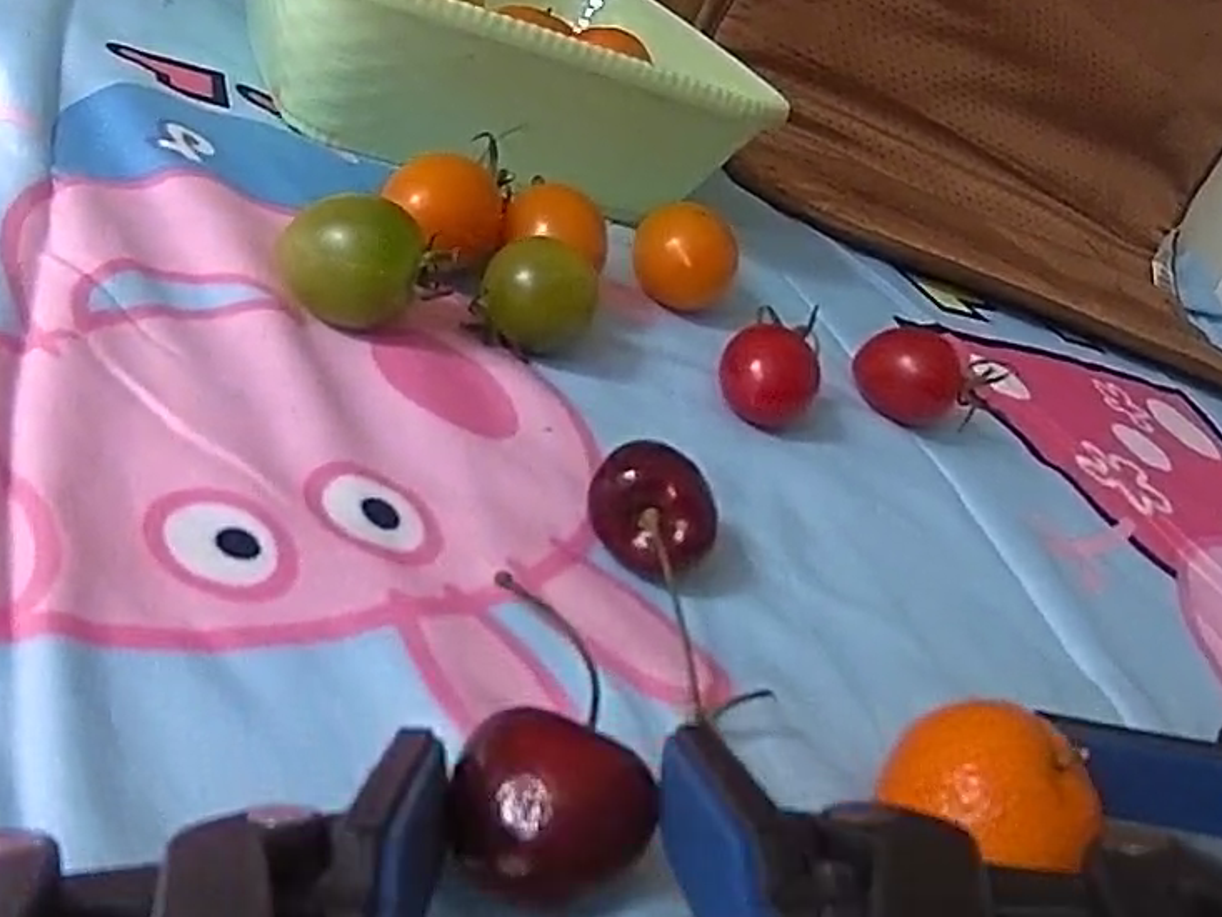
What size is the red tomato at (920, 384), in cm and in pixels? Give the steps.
Physical size ≈ 3.0 cm
Edge pixels: (880, 333), (945, 416)
Apparent size = sqrt((945 - 880)^2 + (416 - 333)^2) = 105 px
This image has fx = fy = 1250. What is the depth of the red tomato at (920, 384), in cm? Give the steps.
Depth = focal length * physical size / apparent size = 1250 * 3.0 / 105 = 35.7 cm
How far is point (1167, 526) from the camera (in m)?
0.389
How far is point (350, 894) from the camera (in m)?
0.104
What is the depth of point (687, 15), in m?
0.570
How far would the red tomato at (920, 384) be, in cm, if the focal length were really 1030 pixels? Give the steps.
Depth = focal length * physical size / apparent size = 1030 * 3.0 / 105 = 29.4 cm
